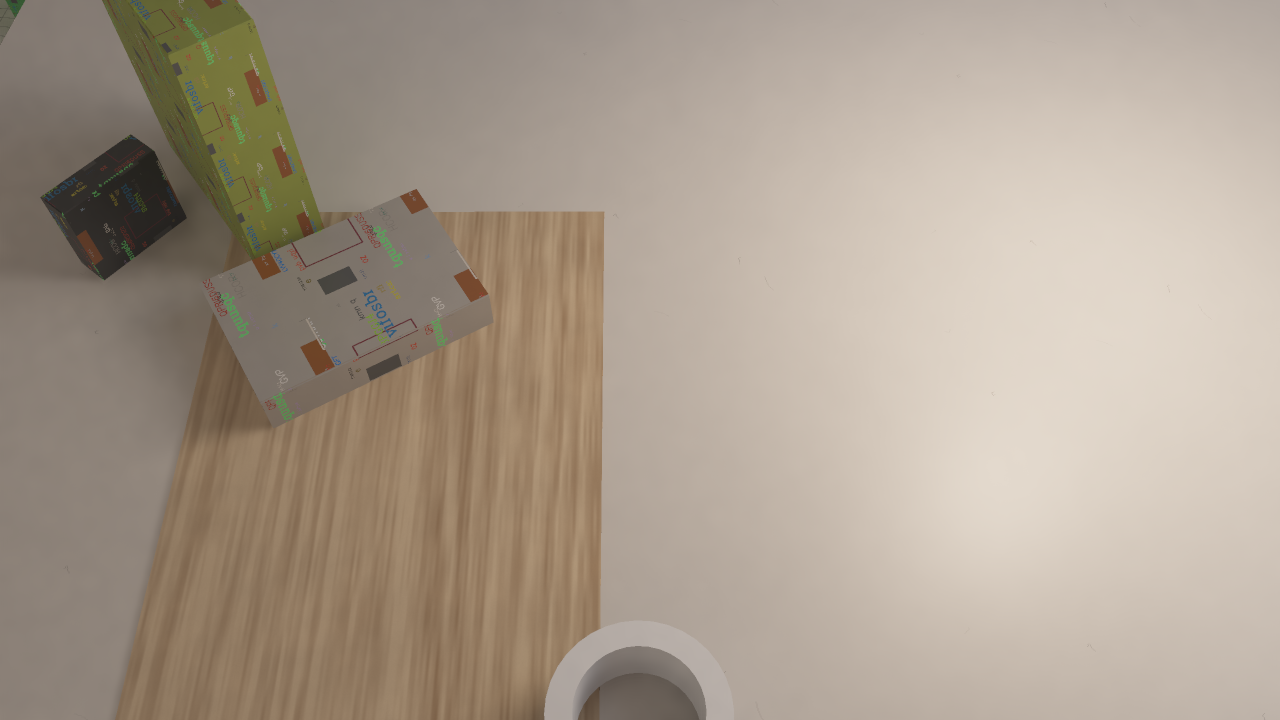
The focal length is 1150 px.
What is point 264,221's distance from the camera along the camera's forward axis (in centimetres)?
84.1

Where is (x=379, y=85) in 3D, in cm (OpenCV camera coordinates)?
(-22.5, -23.7, 99.5)

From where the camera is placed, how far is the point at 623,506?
2.540 ft

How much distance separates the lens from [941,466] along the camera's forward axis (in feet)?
2.602

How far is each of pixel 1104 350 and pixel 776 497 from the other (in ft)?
0.912

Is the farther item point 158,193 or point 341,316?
point 158,193

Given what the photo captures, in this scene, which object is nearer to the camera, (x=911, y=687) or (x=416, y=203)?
(x=911, y=687)

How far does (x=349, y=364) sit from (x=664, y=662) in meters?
0.301

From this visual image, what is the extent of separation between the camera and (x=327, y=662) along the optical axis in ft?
2.335

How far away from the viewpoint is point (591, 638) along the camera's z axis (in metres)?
0.672

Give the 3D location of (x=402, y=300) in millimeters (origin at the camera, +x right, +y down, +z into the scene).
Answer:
(-170, -43, 823)

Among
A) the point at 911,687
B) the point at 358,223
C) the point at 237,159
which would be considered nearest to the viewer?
the point at 911,687

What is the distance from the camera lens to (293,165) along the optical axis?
82.1cm

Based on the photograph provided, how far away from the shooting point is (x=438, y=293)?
827 mm

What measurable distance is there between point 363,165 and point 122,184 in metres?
0.186

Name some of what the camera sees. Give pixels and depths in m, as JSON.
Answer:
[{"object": "box", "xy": [221, 114], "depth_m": 0.752}]

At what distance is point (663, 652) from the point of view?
0.670 m

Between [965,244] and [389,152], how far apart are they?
47.2cm
